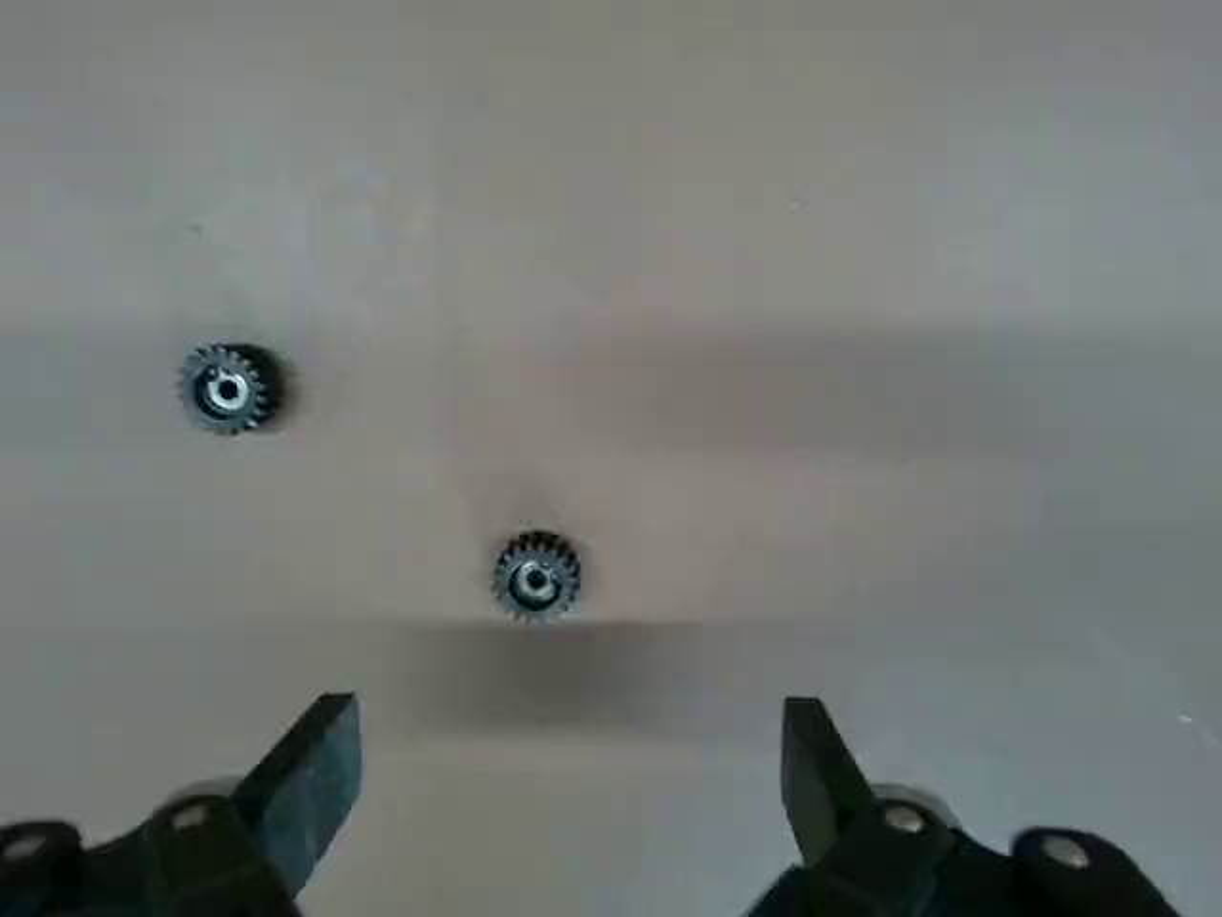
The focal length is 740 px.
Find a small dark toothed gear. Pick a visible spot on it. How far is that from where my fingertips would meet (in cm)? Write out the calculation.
Where the fingertips would meet: pixel (575, 709), depth ≈ 15.6 cm
Small dark toothed gear: pixel (537, 581), depth ≈ 18.6 cm
Ahead = object depth - fingertip depth = 18.6 - 15.6 = 3.0 cm
Right of the fingertips ≈ -1.1 cm
Down from the fingertips ≈ -2.2 cm
Distance = √(ahead² + right² + down²) = √(3.0² + (-1.1)² + (-2.2)²) = 3.9 cm
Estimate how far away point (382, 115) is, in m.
0.169
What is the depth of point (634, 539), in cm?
18.9
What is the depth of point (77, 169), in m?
0.172
